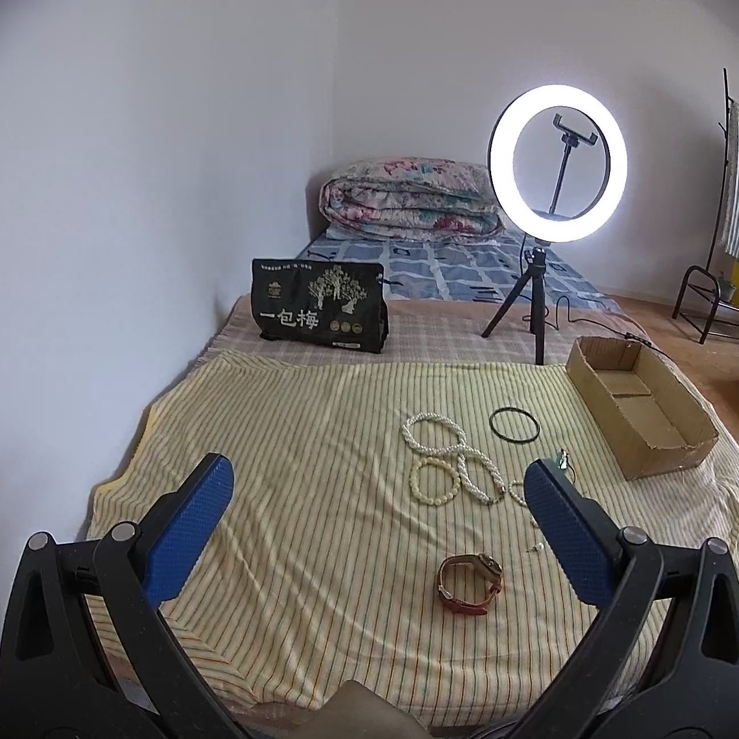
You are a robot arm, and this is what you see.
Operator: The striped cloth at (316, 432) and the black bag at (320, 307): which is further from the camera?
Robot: black bag
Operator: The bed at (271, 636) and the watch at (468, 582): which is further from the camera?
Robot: watch
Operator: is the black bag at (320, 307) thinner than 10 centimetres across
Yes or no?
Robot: no
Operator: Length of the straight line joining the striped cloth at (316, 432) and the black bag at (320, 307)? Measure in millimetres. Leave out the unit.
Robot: 229
